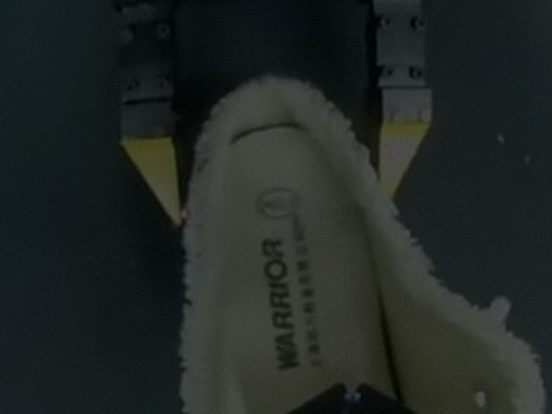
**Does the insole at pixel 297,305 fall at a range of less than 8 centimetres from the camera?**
No

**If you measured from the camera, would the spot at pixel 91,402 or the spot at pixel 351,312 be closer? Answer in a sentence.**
The spot at pixel 351,312 is nearer.

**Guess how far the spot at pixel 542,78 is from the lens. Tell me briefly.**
Around 23.0 centimetres.

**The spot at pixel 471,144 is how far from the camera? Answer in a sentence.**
Its depth is about 21.8 centimetres.

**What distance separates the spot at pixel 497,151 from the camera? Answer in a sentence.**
The spot at pixel 497,151 sits about 21.8 centimetres away.

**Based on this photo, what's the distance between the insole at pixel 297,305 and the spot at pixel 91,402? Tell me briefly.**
About 11.2 centimetres, straight-line.

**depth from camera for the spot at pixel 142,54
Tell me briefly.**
16.0 centimetres, roughly.

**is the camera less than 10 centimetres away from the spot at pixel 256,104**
No

